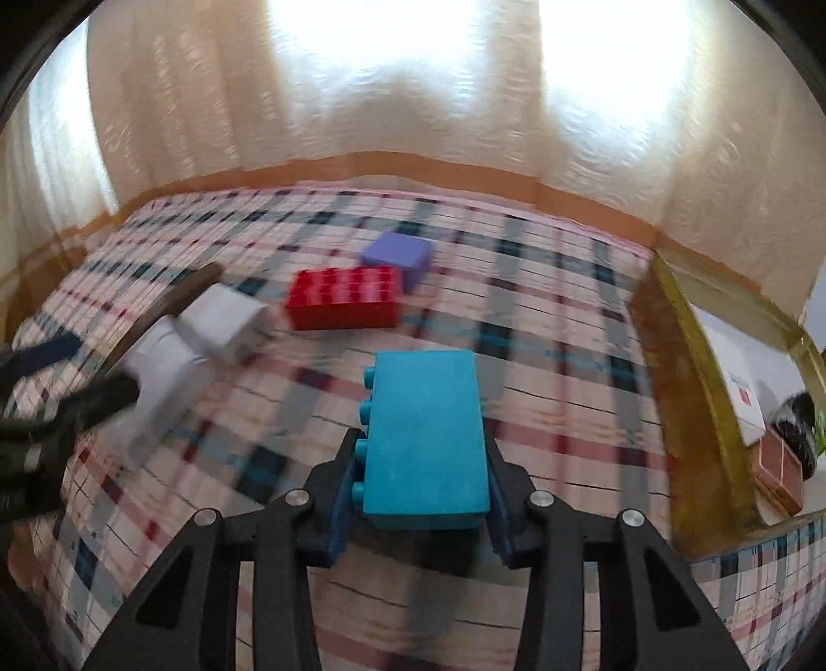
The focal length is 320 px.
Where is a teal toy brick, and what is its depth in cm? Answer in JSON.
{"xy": [426, 439], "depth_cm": 9.8}
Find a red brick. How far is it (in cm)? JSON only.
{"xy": [344, 300], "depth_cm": 16.5}
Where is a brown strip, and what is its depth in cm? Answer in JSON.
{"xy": [176, 300], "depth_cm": 15.1}
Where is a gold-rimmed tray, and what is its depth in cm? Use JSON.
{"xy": [687, 372], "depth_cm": 11.7}
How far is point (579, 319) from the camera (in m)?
0.188
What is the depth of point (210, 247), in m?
0.239
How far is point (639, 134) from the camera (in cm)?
17.8
